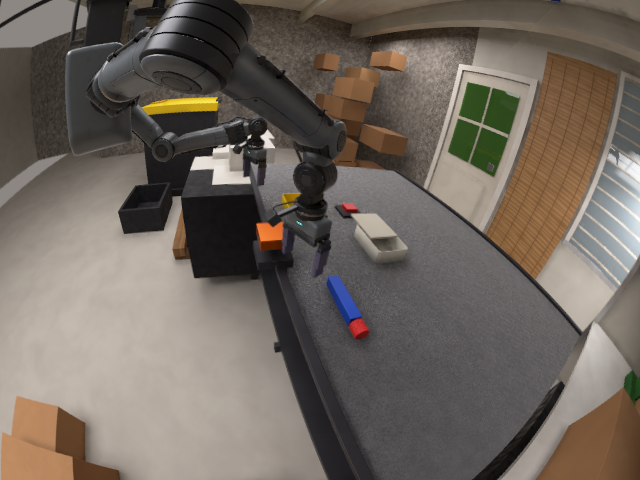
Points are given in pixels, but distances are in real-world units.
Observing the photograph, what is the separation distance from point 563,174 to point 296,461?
3.004 metres

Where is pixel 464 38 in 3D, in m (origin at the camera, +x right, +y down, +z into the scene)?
(1.941, -2.706, 2.115)

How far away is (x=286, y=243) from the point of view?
585 millimetres

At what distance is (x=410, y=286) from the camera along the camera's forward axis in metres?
0.686

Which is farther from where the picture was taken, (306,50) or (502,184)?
(306,50)

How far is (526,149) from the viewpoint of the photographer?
1816 millimetres

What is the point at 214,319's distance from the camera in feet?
4.607

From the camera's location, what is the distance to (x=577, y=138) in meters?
1.237

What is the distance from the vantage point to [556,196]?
62.15 inches

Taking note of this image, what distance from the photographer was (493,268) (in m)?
0.849

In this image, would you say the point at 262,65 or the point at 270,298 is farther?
the point at 270,298

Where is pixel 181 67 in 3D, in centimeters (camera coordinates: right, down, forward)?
(-11.5, -14.3, 14.6)

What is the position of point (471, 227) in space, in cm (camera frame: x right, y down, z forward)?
(80.0, -6.6, 113.4)

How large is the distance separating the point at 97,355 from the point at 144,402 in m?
0.460

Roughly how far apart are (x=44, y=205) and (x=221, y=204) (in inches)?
136.21

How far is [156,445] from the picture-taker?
27.07 inches

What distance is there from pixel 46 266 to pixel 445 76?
5.160m

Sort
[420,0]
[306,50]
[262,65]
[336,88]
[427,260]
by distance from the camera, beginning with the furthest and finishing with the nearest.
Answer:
[306,50] > [336,88] > [420,0] > [427,260] > [262,65]

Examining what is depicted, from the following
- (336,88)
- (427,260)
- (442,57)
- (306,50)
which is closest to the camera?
(427,260)

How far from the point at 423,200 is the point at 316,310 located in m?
1.036

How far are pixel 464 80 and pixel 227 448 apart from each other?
4.102m

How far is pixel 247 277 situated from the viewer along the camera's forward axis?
176.7cm

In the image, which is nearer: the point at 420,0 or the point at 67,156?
the point at 420,0
